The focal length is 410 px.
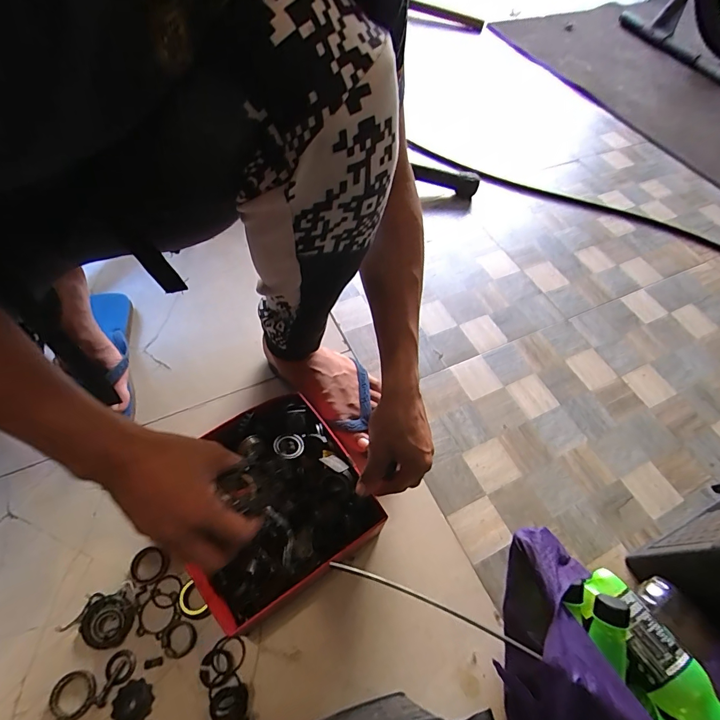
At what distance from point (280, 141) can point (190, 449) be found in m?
0.256

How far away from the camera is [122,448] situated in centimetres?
32.5

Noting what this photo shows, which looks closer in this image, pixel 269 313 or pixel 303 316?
pixel 303 316

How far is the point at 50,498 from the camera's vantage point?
1.741 ft

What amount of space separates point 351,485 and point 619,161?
1091 millimetres

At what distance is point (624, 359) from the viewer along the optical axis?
2.377 ft

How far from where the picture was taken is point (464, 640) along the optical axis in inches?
18.57

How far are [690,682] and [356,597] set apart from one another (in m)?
0.333

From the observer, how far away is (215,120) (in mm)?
241

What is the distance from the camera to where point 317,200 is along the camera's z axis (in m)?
0.282

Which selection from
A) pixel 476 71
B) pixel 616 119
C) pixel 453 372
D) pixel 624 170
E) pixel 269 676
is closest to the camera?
pixel 269 676

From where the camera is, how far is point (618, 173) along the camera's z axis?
1001mm

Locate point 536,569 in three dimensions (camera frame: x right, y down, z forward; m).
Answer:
(0.165, 0.196, 0.380)

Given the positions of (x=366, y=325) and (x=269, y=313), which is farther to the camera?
(x=366, y=325)

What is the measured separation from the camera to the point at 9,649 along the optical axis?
1.459 feet

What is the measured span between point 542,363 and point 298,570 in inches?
20.13

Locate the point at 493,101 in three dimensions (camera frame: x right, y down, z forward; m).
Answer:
(0.459, -0.891, 1.404)

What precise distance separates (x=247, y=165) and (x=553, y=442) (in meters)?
0.569

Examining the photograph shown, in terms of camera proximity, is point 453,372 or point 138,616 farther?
point 453,372

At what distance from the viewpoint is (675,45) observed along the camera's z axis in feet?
4.487

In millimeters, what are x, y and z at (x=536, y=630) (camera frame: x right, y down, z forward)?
(161, 247, 372)

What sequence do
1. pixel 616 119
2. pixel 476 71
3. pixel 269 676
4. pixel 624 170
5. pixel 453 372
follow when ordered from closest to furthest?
pixel 269 676 < pixel 453 372 < pixel 624 170 < pixel 616 119 < pixel 476 71

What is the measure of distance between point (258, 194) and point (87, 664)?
0.518 m
